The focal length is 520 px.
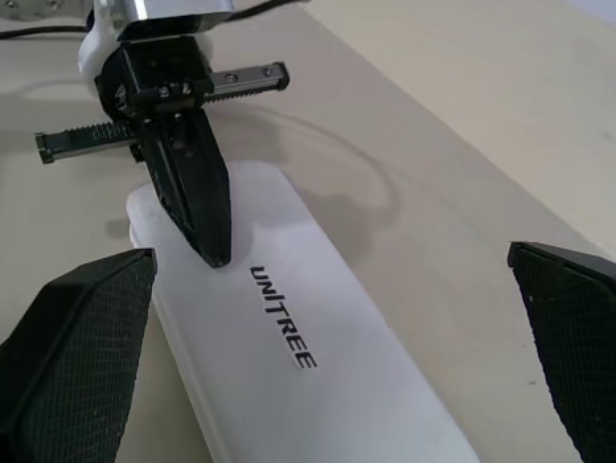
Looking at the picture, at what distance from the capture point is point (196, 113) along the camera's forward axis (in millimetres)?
239

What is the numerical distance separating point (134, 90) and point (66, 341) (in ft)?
0.557

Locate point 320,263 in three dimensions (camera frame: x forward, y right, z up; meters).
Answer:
(0.243, 0.006, -0.015)

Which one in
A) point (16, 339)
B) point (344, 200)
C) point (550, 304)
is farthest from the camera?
point (344, 200)

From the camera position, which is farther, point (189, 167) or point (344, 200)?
point (344, 200)

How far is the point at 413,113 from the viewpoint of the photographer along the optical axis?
0.418 metres

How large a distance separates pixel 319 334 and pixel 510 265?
12.0 cm

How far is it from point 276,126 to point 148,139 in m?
0.148

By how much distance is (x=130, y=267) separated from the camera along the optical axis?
9.0 centimetres

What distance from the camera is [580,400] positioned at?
0.263 feet

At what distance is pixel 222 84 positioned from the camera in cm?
25.9

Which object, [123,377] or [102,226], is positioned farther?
[102,226]

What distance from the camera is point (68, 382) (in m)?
0.064

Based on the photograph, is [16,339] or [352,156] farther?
[352,156]

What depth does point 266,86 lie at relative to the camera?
0.275 meters

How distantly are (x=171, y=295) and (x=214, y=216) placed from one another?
0.038 metres

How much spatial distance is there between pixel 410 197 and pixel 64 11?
227 millimetres

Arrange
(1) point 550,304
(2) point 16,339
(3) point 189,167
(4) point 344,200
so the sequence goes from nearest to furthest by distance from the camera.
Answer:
(2) point 16,339 → (1) point 550,304 → (3) point 189,167 → (4) point 344,200

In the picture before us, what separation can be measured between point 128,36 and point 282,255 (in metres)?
0.114

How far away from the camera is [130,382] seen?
8.8 centimetres

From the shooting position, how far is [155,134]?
228 mm

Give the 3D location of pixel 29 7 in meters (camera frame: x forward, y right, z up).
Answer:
(0.264, -0.146, 0.117)

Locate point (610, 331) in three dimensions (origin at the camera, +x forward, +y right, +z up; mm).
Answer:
(73, 42, -14)
